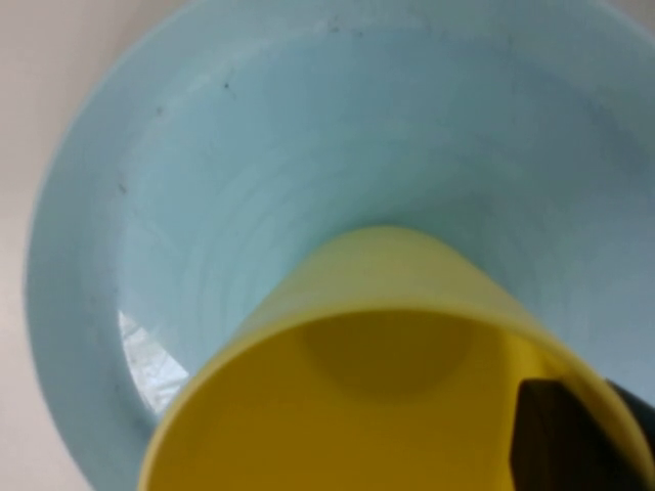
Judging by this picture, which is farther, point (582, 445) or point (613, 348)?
point (613, 348)

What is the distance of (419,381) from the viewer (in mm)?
183

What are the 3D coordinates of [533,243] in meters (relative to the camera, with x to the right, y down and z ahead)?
(0.058, -0.002, 0.168)

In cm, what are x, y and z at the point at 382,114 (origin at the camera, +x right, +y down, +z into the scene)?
(1.6, -3.6, 16.2)

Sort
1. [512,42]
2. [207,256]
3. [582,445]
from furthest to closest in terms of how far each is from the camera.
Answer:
[207,256]
[512,42]
[582,445]

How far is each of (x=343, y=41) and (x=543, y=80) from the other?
0.05 meters

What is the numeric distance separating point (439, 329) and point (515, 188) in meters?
0.04

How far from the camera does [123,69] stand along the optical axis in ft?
0.55

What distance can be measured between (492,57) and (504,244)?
0.05m

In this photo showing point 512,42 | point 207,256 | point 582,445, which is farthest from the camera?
point 207,256

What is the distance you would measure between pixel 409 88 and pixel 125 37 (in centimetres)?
7.7

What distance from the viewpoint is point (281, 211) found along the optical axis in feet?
0.57

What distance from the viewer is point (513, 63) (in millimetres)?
154

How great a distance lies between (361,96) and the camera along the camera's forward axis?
16.1 cm

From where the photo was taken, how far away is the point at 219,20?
6.37 inches

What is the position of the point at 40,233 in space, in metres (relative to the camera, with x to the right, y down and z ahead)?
(-0.082, -0.006, 0.184)

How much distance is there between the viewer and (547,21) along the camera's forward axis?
0.15 m

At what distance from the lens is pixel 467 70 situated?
0.511ft

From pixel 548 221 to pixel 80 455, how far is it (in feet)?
0.53

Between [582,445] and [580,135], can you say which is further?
[580,135]

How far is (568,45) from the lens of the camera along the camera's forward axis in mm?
151

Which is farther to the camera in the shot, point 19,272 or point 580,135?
point 19,272

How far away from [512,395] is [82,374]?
0.13 m
